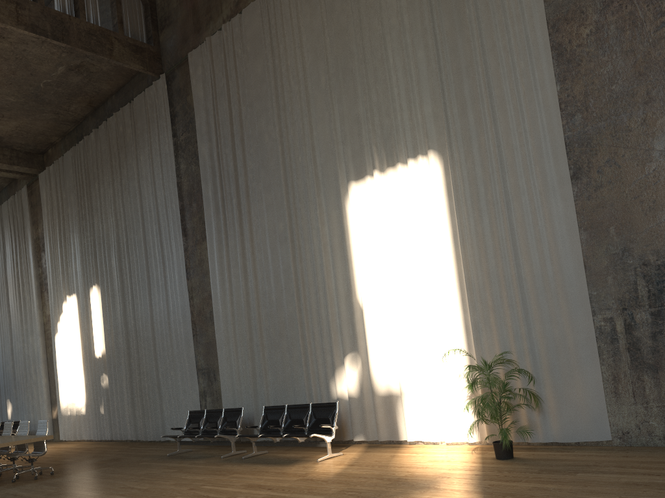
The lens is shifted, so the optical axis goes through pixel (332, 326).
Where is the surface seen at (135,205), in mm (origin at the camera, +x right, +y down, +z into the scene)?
(-4991, -3064, 14452)

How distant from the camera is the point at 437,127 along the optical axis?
8526mm

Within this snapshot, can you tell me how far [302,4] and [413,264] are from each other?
17.6ft

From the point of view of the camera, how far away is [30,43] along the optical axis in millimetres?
12782

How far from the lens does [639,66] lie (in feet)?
22.3

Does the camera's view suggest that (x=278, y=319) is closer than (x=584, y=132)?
No

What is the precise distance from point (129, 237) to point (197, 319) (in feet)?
11.2

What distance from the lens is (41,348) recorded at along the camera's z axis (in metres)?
18.8

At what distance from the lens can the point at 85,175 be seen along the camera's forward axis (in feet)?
53.4

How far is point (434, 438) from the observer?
8.64 meters

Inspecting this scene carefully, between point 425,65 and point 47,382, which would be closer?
point 425,65

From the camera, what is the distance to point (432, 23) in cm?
844

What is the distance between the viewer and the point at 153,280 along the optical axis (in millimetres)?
14026

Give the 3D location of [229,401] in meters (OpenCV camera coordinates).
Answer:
(-2.17, 1.58, 12.02)

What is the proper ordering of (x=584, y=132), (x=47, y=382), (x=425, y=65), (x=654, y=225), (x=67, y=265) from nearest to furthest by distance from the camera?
(x=654, y=225), (x=584, y=132), (x=425, y=65), (x=67, y=265), (x=47, y=382)

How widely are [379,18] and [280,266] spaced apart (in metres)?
4.51

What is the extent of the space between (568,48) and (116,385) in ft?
42.8

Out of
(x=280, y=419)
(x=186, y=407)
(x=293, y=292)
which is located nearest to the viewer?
(x=280, y=419)

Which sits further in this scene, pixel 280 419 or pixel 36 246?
pixel 36 246

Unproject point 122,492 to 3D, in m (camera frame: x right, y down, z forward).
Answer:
(-2.90, 2.30, 7.89)

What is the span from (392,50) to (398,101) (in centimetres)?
78

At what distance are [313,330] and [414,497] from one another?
16.4 feet

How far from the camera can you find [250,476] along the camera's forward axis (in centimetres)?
799
